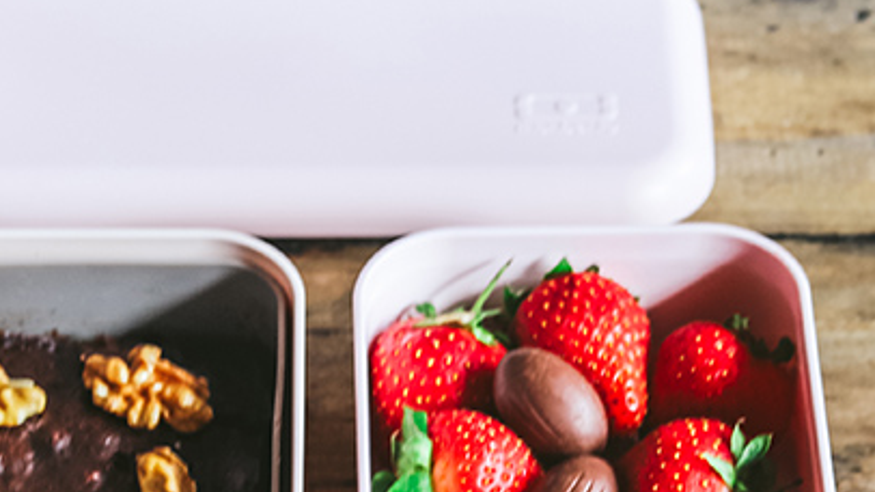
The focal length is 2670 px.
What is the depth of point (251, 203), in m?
0.63
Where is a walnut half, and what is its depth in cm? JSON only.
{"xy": [147, 389], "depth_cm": 57.6}
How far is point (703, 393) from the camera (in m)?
0.57
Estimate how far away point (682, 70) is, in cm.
65.3
